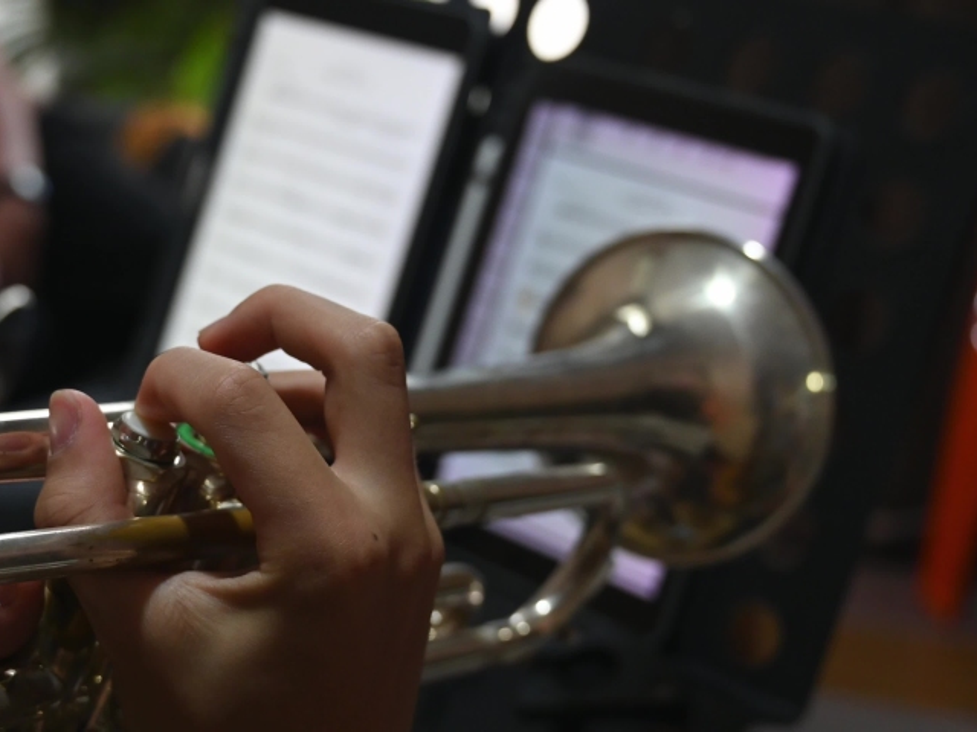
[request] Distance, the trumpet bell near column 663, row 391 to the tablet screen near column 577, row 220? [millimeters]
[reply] 143
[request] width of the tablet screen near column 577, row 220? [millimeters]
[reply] 132
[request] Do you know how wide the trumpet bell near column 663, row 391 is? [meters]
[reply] 0.136
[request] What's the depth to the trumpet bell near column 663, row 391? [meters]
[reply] 0.788
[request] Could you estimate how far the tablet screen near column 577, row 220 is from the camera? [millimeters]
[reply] 905
